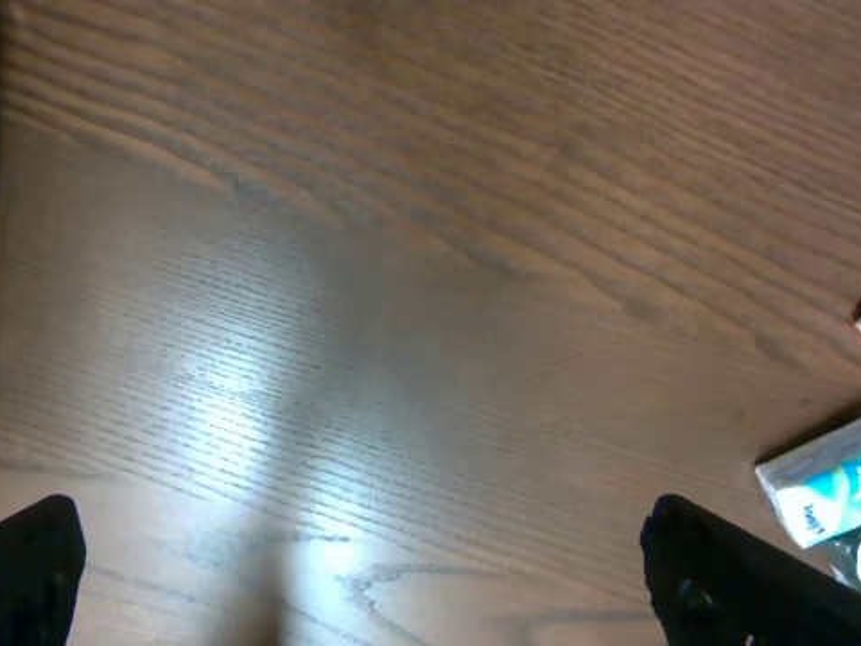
the green packet at column 838, row 483 approach depth from the gripper tips (millimetres) ... 183
TCP lateral offset to the green packet at column 838, row 483 (millimetres; count right as positive) ... +273
